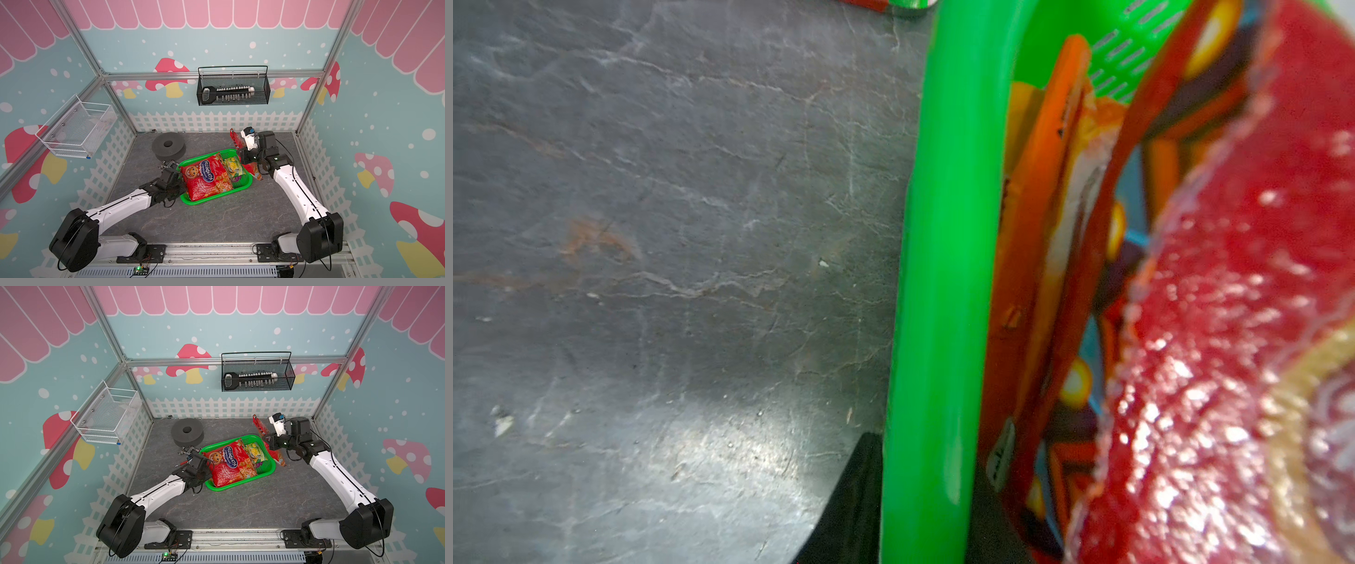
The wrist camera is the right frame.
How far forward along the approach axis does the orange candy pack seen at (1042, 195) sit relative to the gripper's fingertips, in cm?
4.3 centimetres

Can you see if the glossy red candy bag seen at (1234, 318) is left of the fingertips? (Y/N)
N

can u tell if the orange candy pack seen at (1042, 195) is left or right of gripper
Right

